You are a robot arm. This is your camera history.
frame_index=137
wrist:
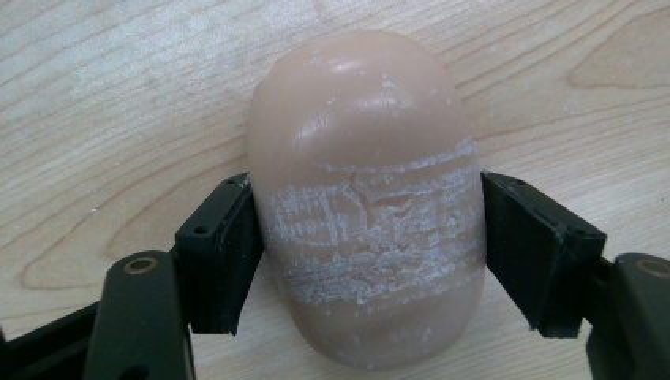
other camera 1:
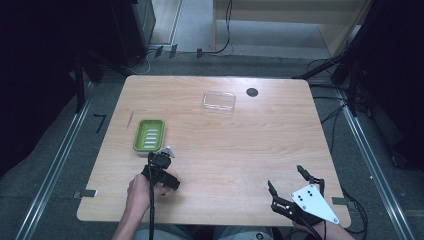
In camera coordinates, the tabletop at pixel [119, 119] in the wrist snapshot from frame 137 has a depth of 3.8 in.
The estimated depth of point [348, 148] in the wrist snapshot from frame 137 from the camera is 2.7 in.
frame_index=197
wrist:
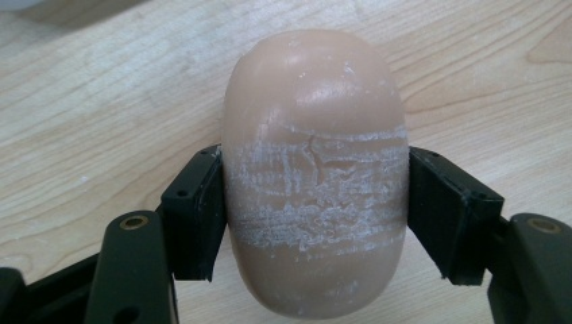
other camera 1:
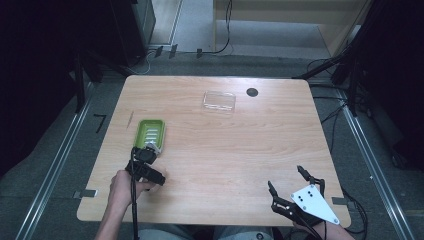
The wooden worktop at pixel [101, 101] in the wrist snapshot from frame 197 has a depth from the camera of 4.6 in.
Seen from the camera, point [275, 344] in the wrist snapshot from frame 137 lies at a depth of 4.5 in.
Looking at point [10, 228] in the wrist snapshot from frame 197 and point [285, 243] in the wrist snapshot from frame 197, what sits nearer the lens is point [285, 243] in the wrist snapshot from frame 197.
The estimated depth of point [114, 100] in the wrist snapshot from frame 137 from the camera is 3.7 in.
